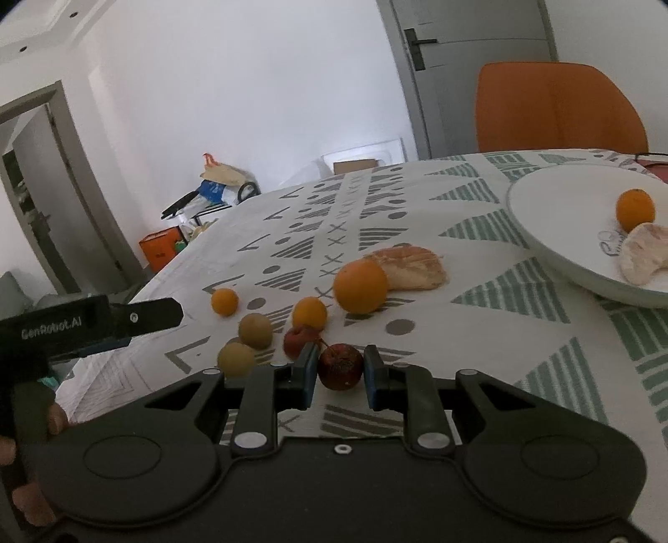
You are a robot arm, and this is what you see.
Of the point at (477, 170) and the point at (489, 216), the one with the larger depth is the point at (477, 170).
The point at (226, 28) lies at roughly 130.5 centimetres from the camera.
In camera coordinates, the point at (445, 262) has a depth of 23.6 centimetres.
